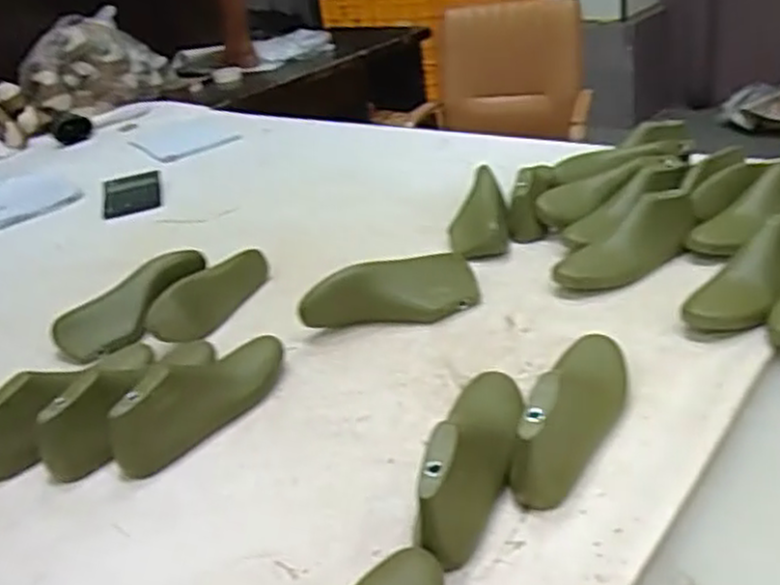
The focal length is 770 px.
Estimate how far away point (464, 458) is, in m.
0.691
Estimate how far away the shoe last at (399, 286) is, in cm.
102.3
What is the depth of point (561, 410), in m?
0.724
